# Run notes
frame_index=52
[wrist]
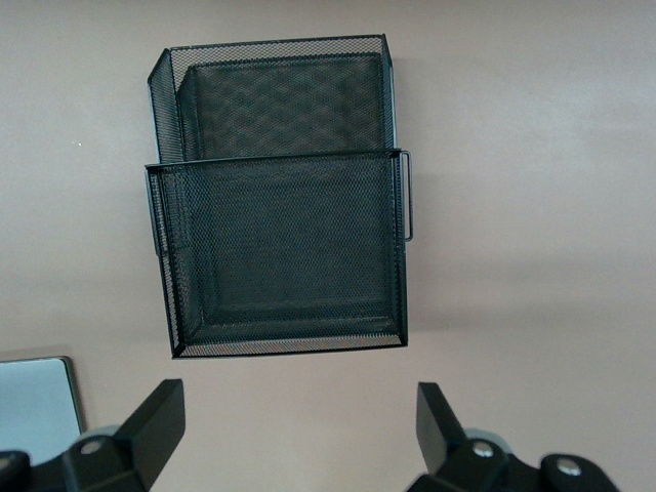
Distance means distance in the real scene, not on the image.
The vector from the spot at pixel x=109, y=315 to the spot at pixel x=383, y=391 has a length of 40.9 cm.
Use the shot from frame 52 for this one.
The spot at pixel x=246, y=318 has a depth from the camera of 54.5 cm.
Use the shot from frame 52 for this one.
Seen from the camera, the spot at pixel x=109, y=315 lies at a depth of 56.4 cm.
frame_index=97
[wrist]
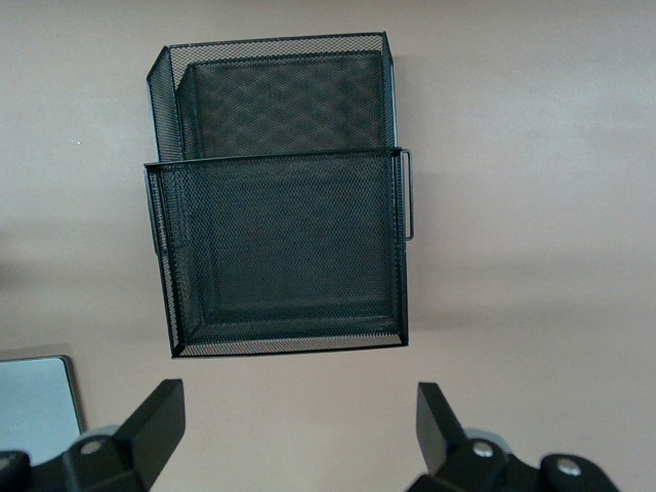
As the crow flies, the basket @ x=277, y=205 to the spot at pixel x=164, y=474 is 45.4 cm.
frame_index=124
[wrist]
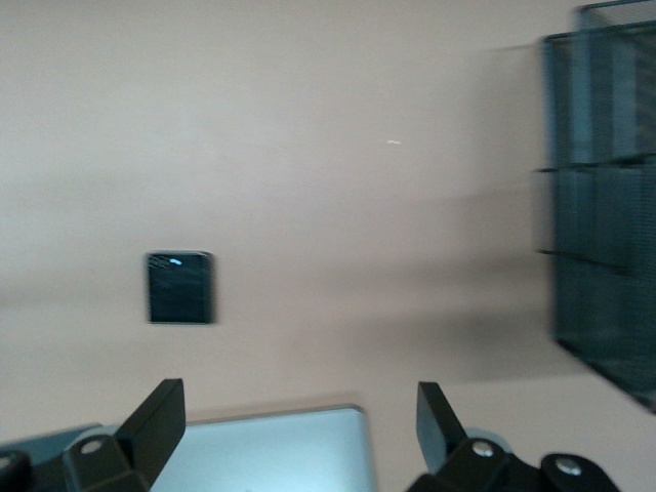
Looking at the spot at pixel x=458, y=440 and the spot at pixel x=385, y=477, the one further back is the spot at pixel x=385, y=477.
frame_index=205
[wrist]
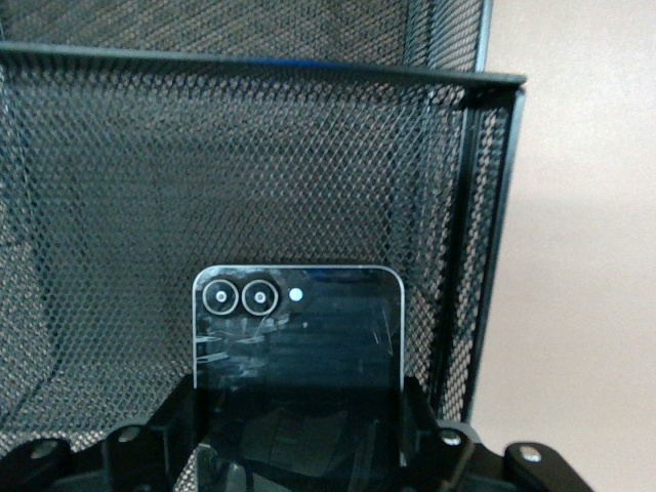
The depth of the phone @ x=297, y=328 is 13.6 cm.
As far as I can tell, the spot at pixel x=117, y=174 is 25.1 cm from the camera.
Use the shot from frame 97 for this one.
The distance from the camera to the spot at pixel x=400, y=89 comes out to 50.5 cm.
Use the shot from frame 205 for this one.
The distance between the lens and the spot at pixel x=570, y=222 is 27.9 cm.
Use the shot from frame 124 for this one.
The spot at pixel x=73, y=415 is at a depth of 47.7 cm.
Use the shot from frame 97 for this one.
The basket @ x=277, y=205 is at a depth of 52.7 cm.
